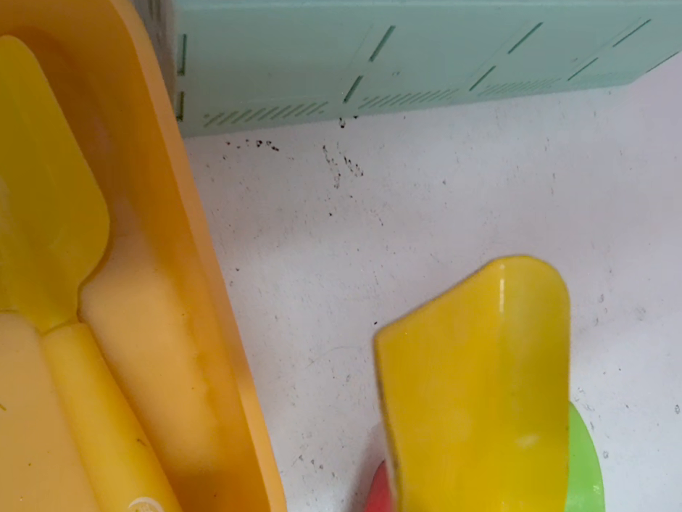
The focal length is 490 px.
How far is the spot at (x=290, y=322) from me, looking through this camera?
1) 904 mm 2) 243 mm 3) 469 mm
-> 2
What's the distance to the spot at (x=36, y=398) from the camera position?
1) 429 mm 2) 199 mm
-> 2
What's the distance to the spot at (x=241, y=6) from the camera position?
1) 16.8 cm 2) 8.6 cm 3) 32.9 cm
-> 1
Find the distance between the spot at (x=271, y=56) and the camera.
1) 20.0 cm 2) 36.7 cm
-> 1
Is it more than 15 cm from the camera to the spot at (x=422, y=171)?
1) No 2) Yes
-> 2
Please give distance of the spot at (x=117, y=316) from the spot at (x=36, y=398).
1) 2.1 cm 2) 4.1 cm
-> 2
